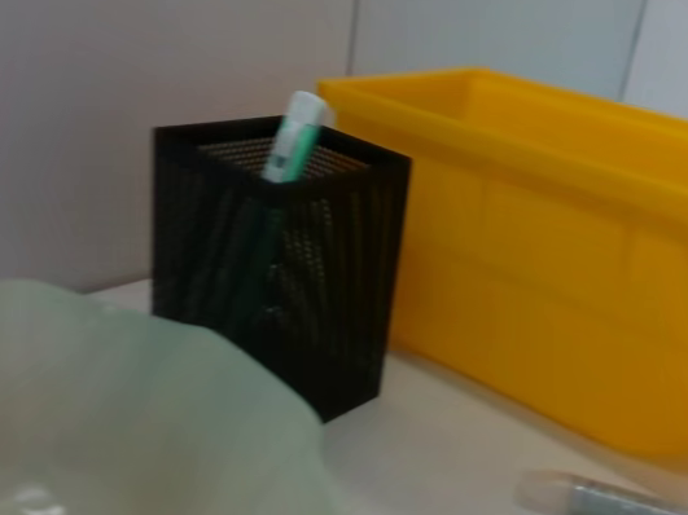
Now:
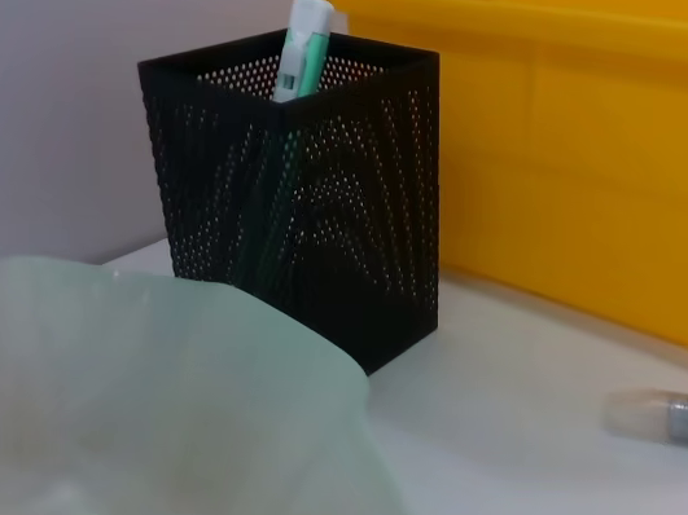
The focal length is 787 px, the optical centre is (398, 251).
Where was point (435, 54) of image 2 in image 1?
[409, 159]
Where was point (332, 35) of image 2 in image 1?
[322, 128]
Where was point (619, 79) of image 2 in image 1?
[560, 200]
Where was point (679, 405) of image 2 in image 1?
[580, 487]
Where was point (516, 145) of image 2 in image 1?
[468, 243]
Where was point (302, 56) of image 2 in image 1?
[294, 142]
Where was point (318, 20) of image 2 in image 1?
[312, 113]
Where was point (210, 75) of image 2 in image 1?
[212, 146]
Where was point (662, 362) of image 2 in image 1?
[573, 451]
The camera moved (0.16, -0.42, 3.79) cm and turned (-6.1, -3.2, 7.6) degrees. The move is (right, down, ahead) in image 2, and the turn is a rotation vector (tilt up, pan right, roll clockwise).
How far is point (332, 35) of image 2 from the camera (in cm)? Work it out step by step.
Same point in image 1: (322, 128)
Lens distortion: small
With the camera's turn undone = (322, 128) rotated by (6.1, 3.2, -7.6) degrees = (343, 50)
Parallax in y = 50 - 35 = 15 px
Pixels from centre = 50 - 251 = -201 px
Depth = (focal length × move down - pixels from centre × move ahead) / parallax = (787 × (-0.42) - (-201) × 3.79) / 15 = (-330.54 - (-761.79)) / 15 = 431.25 / 15 = 28.8 cm
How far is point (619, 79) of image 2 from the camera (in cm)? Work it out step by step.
Same point in image 1: (560, 200)
Lens distortion: small
With the camera's turn undone = (560, 200) rotated by (6.1, 3.2, -7.6) degrees = (595, 89)
Parallax in x = 595 - 619 = -24 px
Pixels from centre = 595 - 398 = 197 px
Depth = (focal length × move right - pixels from centre × move ahead) / parallax = (787 × 0.16 - 197 × 3.79) / (-24) = (125.92 - 746.63) / (-24) = -620.71 / (-24) = 25.9 cm
